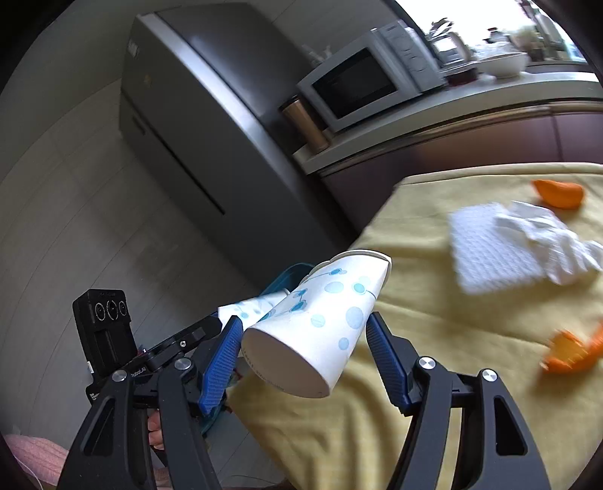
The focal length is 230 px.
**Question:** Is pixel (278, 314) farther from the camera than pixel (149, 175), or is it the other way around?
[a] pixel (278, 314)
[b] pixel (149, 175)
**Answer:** b

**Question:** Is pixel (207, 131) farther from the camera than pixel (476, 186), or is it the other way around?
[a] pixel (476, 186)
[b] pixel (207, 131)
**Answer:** b

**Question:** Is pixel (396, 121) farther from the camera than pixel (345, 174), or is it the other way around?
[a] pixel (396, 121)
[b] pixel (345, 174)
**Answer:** b

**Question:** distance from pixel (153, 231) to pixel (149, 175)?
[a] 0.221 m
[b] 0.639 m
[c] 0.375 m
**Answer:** c

